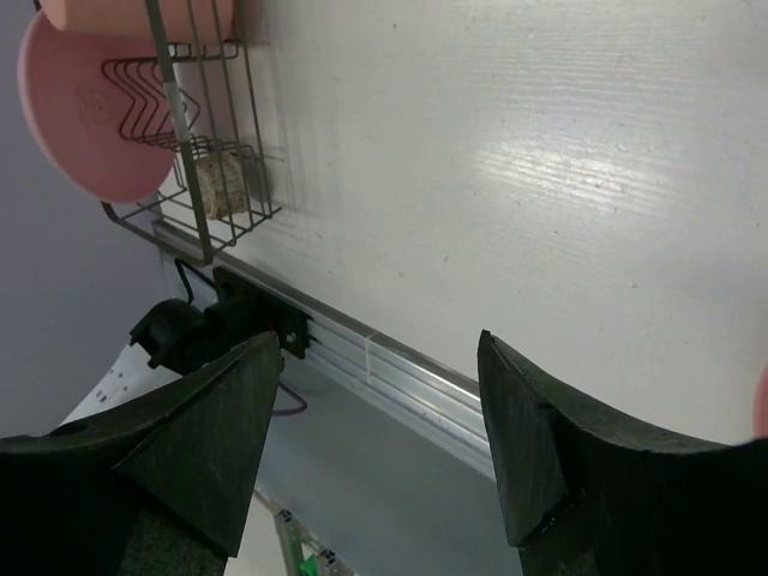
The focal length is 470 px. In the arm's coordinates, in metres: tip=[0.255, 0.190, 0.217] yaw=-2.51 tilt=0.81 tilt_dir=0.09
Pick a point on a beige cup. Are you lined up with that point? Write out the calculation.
Beige cup: at (177, 23)
Going straight down, the gripper lands at: (616, 194)
Offset right in the picture ≈ -0.355 m
Offset up in the picture ≈ 0.097 m
Picture right, in the arm's axes = (cos(yaw), sin(yaw)) = (cos(-2.51), sin(-2.51)) = (-0.807, -0.590)
Picture up, in the arm's axes = (-sin(yaw), cos(yaw)) = (0.590, -0.807)
Move = offset right · picture right + offset up · picture up = -0.355 · (-0.807, -0.590) + 0.097 · (0.590, -0.807) = (0.344, 0.131) m
New position = tip + move = (0.255, 0.190) + (0.344, 0.131) = (0.599, 0.321) m
Length of the move = √(0.344² + 0.131²) = 0.368 m
Lined up (within 0.02 m)? 0.368 ≥ 0.02, so no
